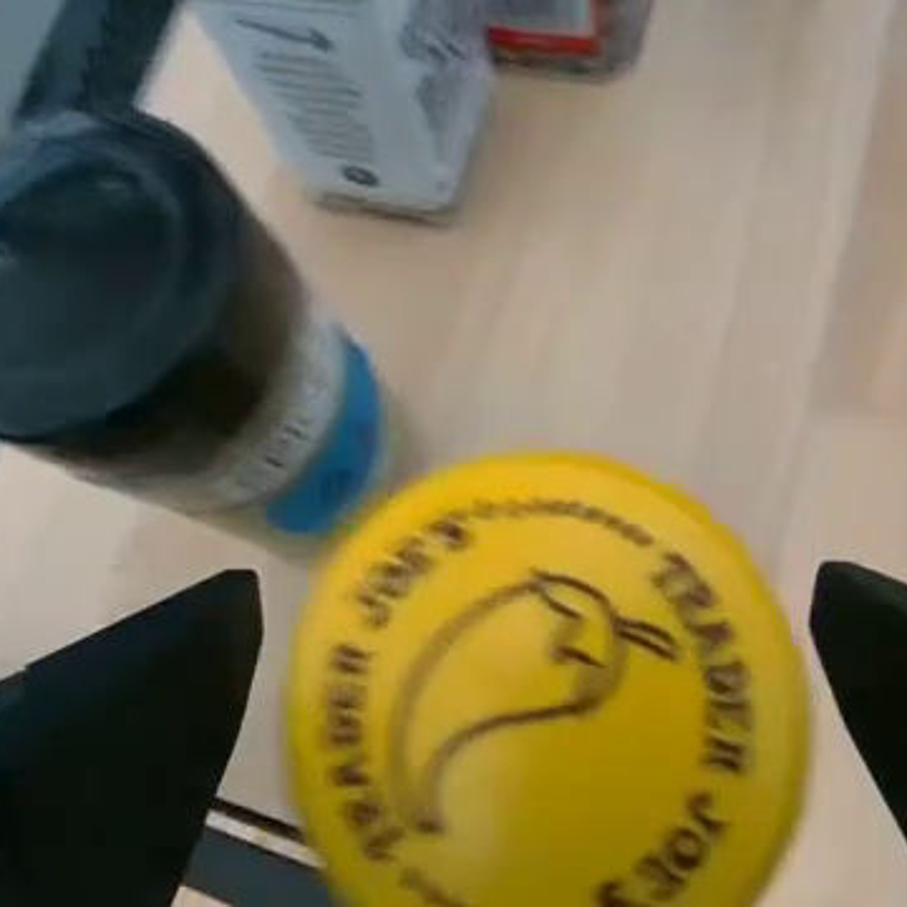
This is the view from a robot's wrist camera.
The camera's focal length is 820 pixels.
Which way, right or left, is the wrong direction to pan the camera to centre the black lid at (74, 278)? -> right
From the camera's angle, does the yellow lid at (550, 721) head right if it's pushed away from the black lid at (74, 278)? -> yes
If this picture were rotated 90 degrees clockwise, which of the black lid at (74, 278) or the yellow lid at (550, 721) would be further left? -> the yellow lid
